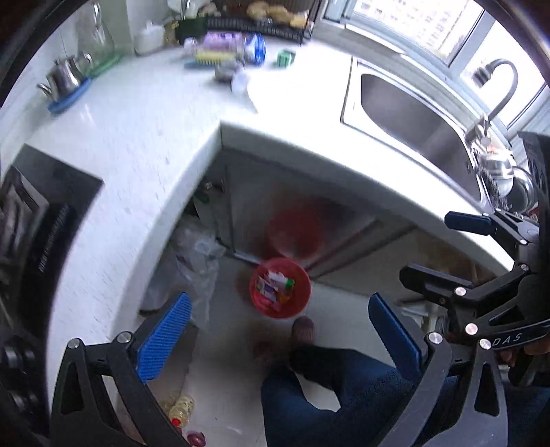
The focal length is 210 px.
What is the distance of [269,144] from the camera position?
0.855 feet

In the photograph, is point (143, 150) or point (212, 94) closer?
point (143, 150)

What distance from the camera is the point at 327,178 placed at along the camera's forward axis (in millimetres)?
287

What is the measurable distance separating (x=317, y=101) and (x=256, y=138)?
134 millimetres

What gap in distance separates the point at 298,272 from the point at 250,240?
222 mm

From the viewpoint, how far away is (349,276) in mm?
764

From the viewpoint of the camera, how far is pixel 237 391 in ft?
2.377

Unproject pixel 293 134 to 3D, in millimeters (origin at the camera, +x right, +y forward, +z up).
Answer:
(20, 251, 126)

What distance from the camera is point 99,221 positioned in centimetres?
16.5

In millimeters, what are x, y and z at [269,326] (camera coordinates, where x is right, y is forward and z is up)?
(-38, 862, -408)

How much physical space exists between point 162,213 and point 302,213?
0.963ft

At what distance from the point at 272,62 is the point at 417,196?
14.70 inches

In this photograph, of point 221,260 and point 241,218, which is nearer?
point 241,218

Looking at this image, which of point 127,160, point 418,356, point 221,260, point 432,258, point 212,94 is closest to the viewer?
point 418,356

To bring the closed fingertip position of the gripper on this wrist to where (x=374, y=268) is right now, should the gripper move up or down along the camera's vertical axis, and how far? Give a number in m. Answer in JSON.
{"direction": "down", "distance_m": 0.077}

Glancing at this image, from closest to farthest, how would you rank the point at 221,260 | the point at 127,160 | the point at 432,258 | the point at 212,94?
the point at 127,160
the point at 212,94
the point at 432,258
the point at 221,260

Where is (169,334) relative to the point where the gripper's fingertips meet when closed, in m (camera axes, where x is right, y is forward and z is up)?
(-0.049, -0.051, -0.011)

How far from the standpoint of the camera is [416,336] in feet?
0.211

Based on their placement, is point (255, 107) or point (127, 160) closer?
point (127, 160)

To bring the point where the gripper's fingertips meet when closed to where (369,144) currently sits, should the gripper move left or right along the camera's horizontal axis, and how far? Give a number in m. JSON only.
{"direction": "right", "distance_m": 0.135}

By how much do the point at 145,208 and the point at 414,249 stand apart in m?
0.513

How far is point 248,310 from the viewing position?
34.19 inches

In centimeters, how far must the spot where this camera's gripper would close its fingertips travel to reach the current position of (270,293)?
72.1

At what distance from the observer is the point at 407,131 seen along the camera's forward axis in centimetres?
55.7

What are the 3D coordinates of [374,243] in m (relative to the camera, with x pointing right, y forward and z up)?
(0.224, 0.460, -0.026)

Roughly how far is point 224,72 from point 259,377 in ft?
3.362

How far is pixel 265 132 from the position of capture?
24.6 cm
